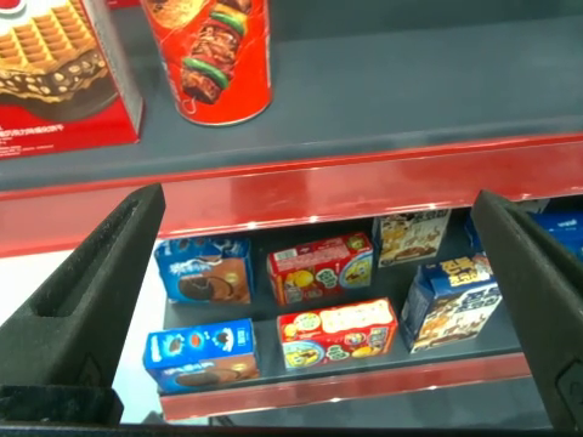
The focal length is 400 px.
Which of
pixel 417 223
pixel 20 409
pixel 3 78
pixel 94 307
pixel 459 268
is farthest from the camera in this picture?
pixel 417 223

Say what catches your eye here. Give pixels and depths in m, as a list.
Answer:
- red can (211,55): 0.228 m
- wafer box (32,67): 0.207 m

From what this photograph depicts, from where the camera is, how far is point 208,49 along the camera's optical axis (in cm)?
22.5

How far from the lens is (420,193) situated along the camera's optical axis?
0.833ft

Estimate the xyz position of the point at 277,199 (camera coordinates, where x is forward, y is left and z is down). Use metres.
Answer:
(0.247, 0.008, -0.012)

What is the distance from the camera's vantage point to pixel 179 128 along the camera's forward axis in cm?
26.2

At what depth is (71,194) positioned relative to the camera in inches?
9.25

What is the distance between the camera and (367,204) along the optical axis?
0.831 ft

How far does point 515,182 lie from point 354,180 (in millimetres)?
106

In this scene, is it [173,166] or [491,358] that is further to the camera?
[491,358]

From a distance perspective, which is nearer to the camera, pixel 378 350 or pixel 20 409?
pixel 20 409

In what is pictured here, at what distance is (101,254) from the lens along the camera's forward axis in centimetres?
9.5

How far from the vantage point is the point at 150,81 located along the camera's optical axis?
0.298m

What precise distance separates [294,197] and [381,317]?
353 millimetres

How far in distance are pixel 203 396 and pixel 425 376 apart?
325 mm

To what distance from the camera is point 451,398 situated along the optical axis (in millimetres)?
729

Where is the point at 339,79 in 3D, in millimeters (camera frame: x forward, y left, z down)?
(292, -35, -102)

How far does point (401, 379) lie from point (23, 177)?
539mm
